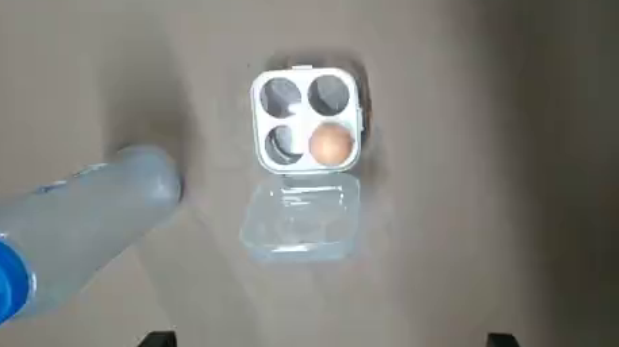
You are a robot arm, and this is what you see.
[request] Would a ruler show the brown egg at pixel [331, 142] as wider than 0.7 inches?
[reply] yes
